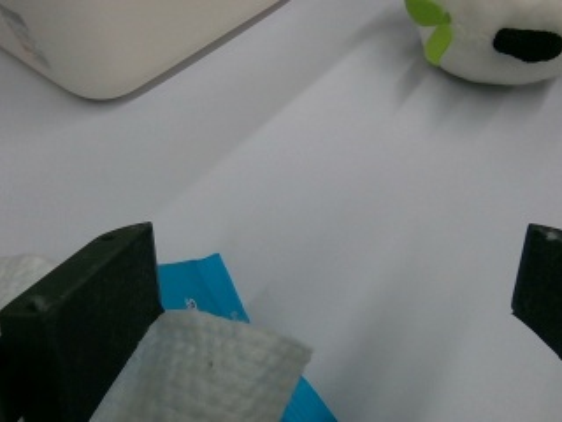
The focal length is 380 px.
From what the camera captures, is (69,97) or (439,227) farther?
(69,97)

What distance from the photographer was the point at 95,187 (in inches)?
9.07

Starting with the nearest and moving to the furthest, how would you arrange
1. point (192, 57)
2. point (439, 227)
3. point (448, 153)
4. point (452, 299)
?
point (452, 299), point (439, 227), point (448, 153), point (192, 57)

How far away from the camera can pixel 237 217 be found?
0.722ft

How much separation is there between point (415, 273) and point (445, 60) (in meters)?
0.164

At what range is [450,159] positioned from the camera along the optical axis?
246mm

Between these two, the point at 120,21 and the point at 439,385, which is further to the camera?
the point at 120,21

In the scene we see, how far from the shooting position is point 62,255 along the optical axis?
205 millimetres

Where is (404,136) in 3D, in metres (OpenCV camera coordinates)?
(0.085, -0.051, 0.257)

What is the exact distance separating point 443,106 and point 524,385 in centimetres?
19.1

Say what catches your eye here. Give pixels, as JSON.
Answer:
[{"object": "white wipe", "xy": [202, 370]}]

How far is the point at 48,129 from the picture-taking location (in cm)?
25.6

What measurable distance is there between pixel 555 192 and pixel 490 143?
0.169ft

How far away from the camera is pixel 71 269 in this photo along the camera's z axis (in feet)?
0.235

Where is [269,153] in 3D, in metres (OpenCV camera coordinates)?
(-0.007, -0.037, 0.247)

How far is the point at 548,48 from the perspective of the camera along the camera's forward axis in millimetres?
224

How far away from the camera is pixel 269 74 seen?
0.293m

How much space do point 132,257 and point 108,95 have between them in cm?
21.2
